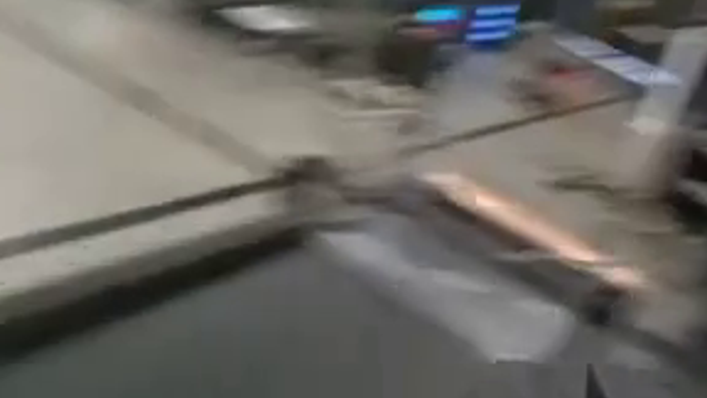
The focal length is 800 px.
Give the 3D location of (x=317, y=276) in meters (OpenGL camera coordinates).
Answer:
(-0.026, -0.063, -0.648)

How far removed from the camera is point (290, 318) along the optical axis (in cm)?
58.2

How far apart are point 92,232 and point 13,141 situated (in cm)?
50.3

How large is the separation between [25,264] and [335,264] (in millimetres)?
1560

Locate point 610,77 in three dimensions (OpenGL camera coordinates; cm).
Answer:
(120.2, 57.1, -363.2)

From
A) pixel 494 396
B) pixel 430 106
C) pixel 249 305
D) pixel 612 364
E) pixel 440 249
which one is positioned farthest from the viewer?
pixel 430 106

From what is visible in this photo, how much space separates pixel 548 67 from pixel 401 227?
3.119 metres

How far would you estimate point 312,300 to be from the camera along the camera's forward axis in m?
0.613

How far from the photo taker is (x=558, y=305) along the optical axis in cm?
74.1

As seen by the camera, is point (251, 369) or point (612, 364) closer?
point (251, 369)

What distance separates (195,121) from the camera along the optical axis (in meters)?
3.118

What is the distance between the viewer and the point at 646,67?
3.568 metres

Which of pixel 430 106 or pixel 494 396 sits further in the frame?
pixel 430 106

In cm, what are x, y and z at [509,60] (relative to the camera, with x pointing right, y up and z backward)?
(74.9, 65.8, -377.4)

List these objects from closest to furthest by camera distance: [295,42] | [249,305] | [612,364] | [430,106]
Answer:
[249,305] < [612,364] < [430,106] < [295,42]

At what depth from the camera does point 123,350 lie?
0.492 metres

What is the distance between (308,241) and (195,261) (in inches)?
4.55

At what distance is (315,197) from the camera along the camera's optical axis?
2.549ft

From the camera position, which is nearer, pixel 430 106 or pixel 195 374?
pixel 195 374

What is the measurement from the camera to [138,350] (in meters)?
0.496

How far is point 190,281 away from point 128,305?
0.060 meters

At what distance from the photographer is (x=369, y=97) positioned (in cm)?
369.0

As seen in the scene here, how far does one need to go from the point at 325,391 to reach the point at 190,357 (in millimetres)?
86
